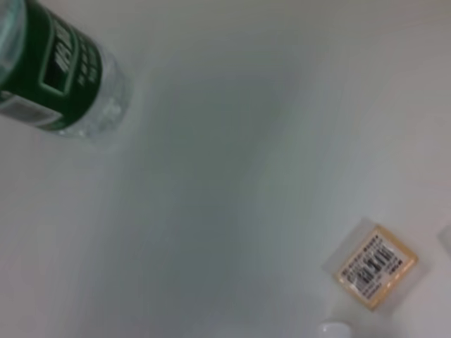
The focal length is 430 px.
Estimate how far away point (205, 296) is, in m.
0.225
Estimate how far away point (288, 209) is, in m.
0.218
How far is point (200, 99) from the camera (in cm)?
24.4
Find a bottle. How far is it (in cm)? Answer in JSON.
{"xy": [57, 78], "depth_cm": 20.7}
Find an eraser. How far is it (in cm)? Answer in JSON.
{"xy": [373, 266], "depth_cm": 19.0}
